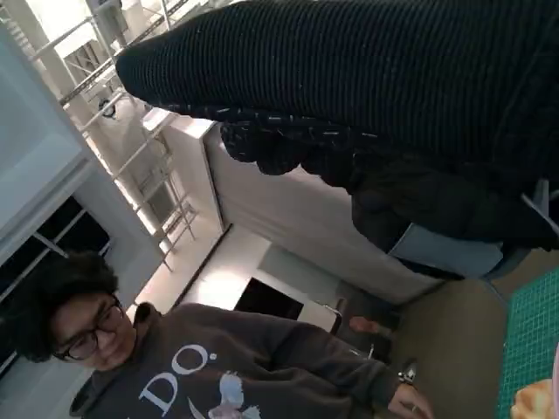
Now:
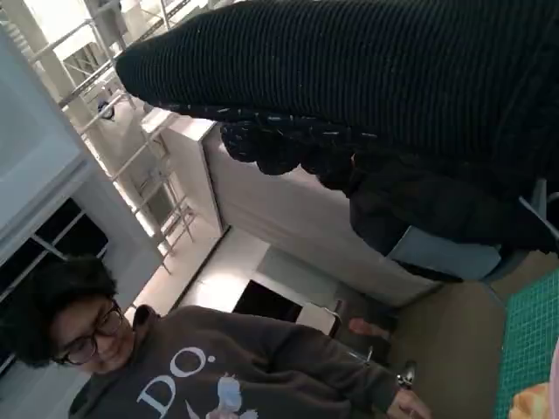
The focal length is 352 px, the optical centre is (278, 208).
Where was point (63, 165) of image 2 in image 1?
[64, 163]
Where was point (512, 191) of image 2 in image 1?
[514, 188]
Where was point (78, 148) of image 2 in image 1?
[79, 146]
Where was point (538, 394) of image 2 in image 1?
[541, 390]
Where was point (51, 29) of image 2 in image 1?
[50, 26]
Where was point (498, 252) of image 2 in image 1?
[499, 250]
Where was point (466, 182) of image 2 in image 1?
[468, 180]
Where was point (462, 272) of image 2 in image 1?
[464, 270]
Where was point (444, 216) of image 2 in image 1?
[445, 213]
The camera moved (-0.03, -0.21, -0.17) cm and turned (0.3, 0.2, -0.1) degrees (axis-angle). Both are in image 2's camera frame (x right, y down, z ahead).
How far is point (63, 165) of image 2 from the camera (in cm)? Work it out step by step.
In image 1: (64, 163)
Lens distortion: small
Without the rotation = (64, 163) rotated by (-0.3, -0.2, 0.1) degrees = (63, 164)
Parallax in y = 164 - 165 = -1 px, too small to triangulate
Estimated depth: about 196.7 cm
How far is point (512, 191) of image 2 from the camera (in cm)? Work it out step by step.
In image 1: (514, 188)
Lens distortion: small
Without the rotation = (514, 188) rotated by (-0.3, -0.2, 0.1) degrees = (512, 190)
Parallax in y = 190 - 191 = -1 px, too small to triangulate
Estimated depth: about 116.0 cm
